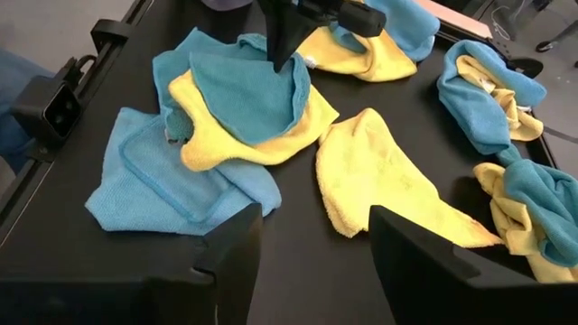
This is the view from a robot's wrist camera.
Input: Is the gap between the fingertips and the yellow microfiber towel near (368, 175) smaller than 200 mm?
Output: no
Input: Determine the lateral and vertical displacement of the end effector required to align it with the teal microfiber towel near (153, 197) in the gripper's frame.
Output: The gripper should go 140 mm left and 70 mm down.
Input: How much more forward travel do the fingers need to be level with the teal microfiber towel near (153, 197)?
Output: About 148 mm along the axis.
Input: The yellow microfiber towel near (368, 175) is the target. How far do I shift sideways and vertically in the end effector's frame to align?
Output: It's 89 mm right and 93 mm down.
